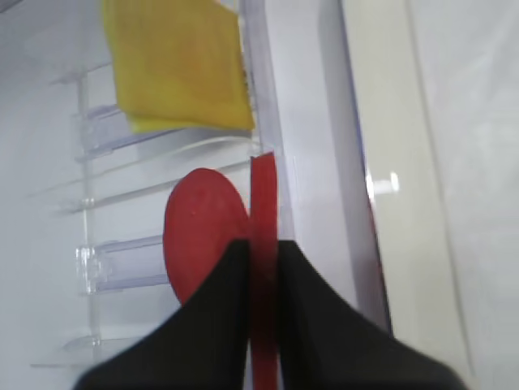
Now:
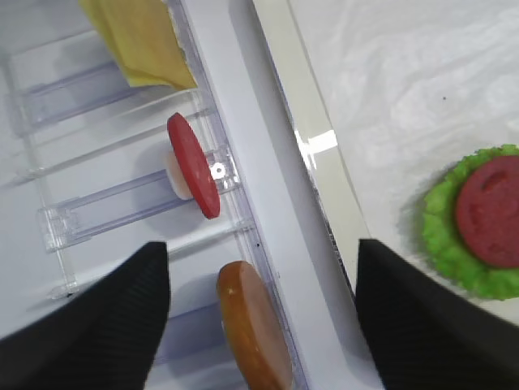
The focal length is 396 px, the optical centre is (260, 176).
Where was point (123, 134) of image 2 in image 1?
[170, 175]
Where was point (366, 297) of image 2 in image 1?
on the gripper
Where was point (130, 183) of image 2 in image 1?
hidden
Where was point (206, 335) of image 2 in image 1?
out of view
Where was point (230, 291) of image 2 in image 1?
out of view
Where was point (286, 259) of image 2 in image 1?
out of view
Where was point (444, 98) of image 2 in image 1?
out of view
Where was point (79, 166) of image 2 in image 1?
[124, 205]
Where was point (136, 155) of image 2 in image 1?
hidden
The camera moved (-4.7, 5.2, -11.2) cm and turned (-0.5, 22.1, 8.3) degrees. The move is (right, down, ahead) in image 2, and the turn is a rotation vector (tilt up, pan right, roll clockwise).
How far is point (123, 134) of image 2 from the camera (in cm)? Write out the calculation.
Same point in image 1: (170, 175)
Lens distortion: small
Without the rotation = (170, 175) rotated by (0.5, -22.1, -8.3) degrees = (-15, 199)
Shift in x = -15 - 123 = -138 px
Pixels from centre = -15 - 260 = -275 px
Depth = (focal length * move right - pixels from centre * move ahead) / shift = (396 * (-4.7) - (-275) * (-11.2)) / (-138) = (-1861.2 - 3080) / (-138) = -4941.2 / (-138) = 35.8 cm
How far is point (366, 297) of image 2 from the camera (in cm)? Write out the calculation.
Same point in image 1: it moves with the camera, so can't triangulate
Depth by eye: about 11.0 cm
